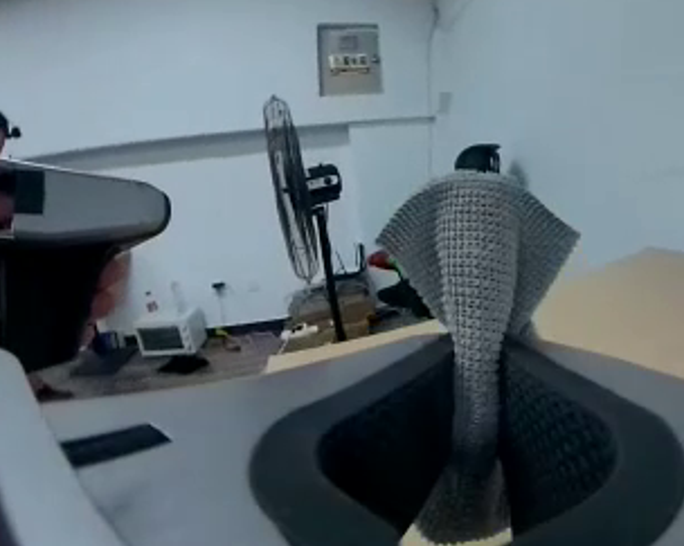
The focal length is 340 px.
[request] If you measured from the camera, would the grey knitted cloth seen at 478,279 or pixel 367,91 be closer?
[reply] grey knitted cloth seen at 478,279
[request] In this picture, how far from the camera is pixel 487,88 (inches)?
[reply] 61.9
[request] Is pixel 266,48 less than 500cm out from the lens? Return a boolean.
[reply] True
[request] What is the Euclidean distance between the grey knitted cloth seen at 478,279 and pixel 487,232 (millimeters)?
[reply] 14
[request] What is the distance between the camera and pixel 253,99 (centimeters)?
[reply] 229.5
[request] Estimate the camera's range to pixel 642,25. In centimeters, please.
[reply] 54.1
